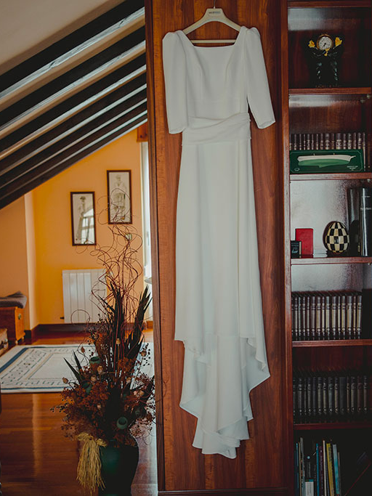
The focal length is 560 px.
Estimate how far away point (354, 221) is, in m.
2.752
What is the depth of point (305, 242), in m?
2.855
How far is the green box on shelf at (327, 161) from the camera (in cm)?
265.2
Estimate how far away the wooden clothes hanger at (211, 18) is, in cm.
265.4
